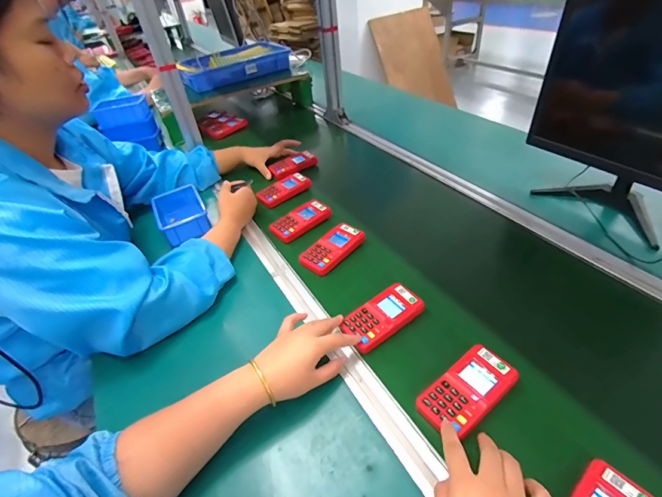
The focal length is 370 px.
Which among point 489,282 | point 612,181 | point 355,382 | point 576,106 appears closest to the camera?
point 355,382

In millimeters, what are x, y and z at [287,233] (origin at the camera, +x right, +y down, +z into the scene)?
(-85, -30, 723)

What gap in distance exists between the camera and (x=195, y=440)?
395 mm

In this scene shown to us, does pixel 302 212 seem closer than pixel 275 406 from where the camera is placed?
No

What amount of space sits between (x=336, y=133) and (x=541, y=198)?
25.47 inches

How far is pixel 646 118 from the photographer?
3.799 feet

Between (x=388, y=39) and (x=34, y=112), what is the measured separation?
6.889 ft

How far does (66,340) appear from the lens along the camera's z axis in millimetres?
532

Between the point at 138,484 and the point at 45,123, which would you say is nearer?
the point at 138,484

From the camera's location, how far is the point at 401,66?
225.0 centimetres

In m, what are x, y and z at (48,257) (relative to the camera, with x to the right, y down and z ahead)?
(-0.359, 0.012, 0.468)

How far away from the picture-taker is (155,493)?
37.1 cm

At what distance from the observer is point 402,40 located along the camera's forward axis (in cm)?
215.5

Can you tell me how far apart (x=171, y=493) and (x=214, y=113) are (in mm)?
1138

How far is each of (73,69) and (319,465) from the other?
0.617 m

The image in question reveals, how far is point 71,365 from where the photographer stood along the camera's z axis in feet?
2.097

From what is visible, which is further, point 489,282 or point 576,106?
point 576,106

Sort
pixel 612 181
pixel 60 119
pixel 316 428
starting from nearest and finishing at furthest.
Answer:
1. pixel 316 428
2. pixel 60 119
3. pixel 612 181

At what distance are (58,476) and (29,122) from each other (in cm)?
44.0

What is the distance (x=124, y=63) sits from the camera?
2.275 metres

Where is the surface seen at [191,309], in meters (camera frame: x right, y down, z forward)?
(-0.214, 0.093, 0.564)

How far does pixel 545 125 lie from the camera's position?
1125mm

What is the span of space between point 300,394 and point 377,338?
0.437ft
